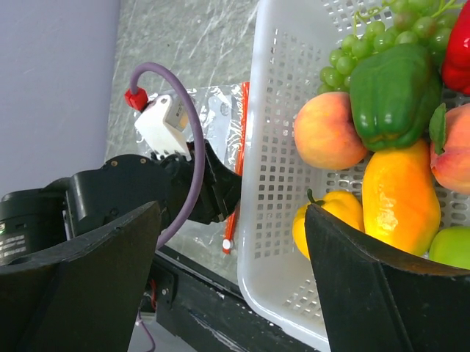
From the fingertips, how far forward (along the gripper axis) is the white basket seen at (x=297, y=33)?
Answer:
9.5 in.
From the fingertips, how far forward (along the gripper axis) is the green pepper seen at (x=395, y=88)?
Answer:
4.6 in.
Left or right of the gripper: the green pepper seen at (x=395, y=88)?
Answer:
right
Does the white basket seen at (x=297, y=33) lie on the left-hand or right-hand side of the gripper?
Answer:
The white basket seen at (x=297, y=33)? right.
